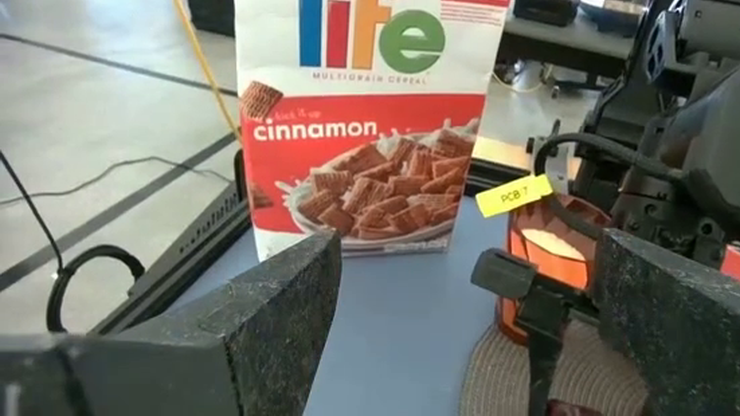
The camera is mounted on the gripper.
What's the depth to the cereal box at (371, 8)? (in inches) Use a full sentence.
In camera coordinates, the cereal box at (371, 8) has a depth of 11.9 inches.
What's the lateral misalignment of the cereal box at (371, 8) relative to the jaws? (in inches) Use a full sentence.
The side offset from the fingertips to the cereal box at (371, 8) works out to 2.1 inches left.
